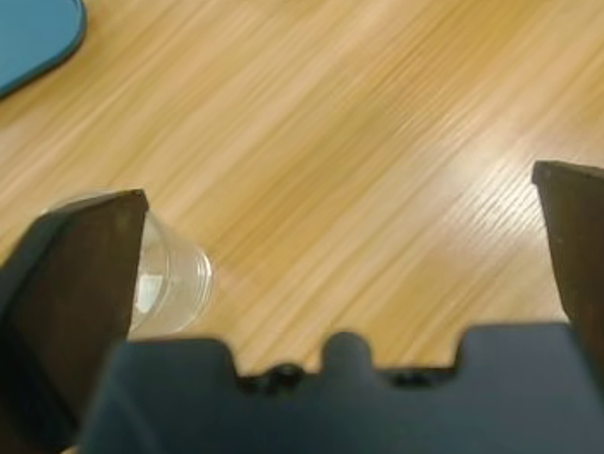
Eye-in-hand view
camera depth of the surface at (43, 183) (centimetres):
34.6
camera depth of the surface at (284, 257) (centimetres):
32.1
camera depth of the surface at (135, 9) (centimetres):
36.2
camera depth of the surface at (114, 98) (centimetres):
35.2
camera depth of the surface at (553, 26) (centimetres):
32.9
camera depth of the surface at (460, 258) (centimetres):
30.9
